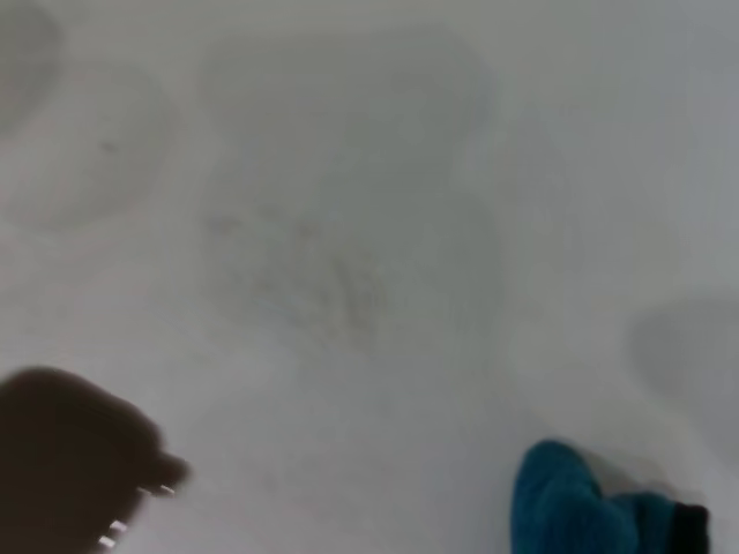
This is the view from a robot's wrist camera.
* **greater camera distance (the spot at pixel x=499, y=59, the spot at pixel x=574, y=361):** the spot at pixel x=499, y=59
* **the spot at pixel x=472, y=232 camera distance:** 25.3 cm
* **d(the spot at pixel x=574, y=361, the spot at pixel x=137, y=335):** 15.3 cm
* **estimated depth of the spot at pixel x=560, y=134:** 26.3 cm
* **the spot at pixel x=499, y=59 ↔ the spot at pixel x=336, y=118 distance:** 6.8 cm
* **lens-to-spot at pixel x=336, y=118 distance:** 27.3 cm
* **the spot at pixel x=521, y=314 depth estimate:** 24.2 cm
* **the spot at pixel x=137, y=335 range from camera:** 25.2 cm
